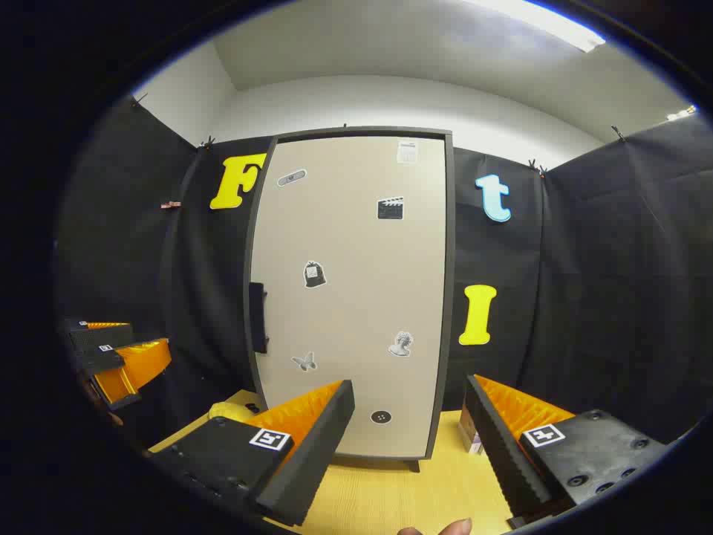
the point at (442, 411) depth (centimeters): 67.5
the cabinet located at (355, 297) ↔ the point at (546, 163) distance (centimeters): 132.5
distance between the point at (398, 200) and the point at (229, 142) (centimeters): 110.3
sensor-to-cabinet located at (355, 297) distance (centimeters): 38.3
